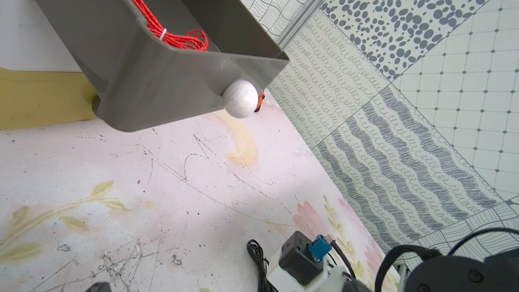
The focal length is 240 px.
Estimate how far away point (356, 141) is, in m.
0.735
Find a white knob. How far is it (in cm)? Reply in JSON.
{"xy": [239, 96], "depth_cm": 18.6}
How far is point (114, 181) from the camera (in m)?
0.284
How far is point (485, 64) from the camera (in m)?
0.547
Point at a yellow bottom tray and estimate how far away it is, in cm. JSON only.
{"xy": [18, 99], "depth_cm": 22.2}
